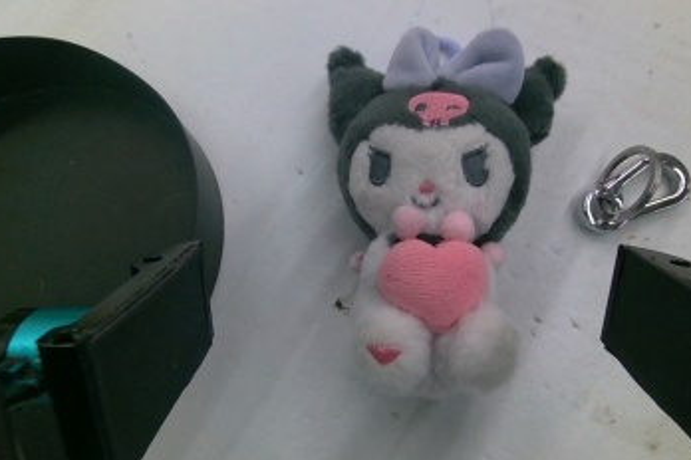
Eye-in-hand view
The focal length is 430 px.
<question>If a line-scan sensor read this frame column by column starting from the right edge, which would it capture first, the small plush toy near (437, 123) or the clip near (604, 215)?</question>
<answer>The clip</answer>
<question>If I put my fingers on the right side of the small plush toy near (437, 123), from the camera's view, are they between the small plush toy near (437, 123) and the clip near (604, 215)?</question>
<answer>Yes</answer>
